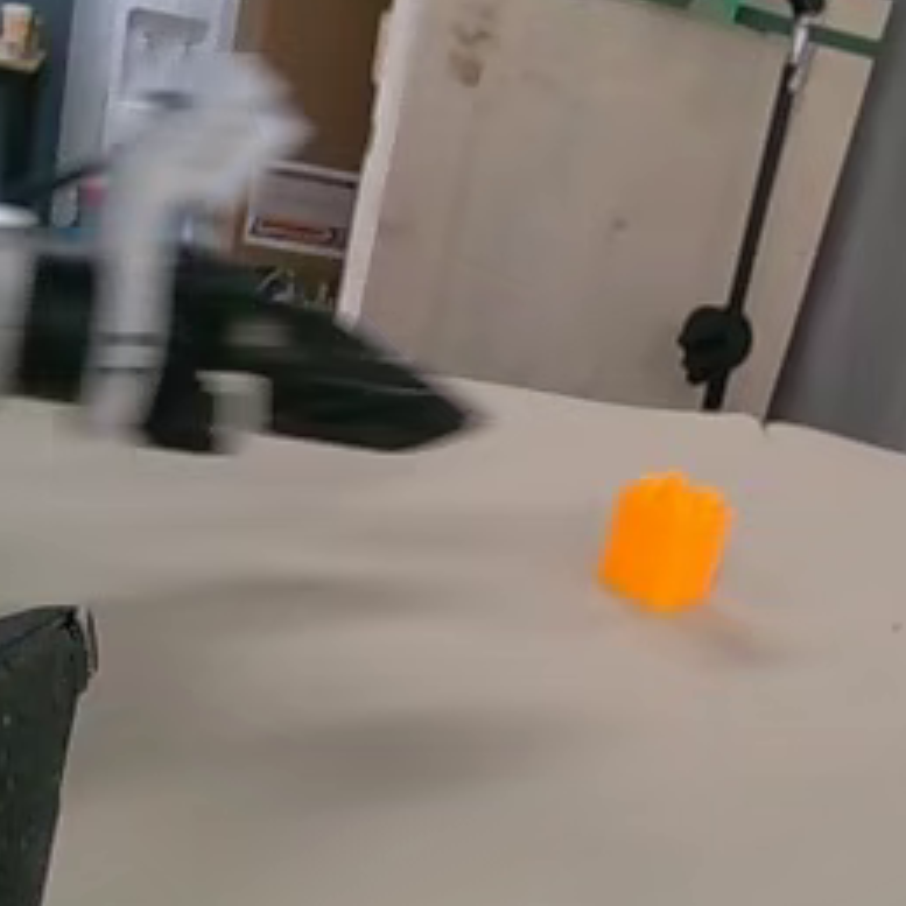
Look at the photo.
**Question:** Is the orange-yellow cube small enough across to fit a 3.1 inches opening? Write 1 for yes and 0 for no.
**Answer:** 1

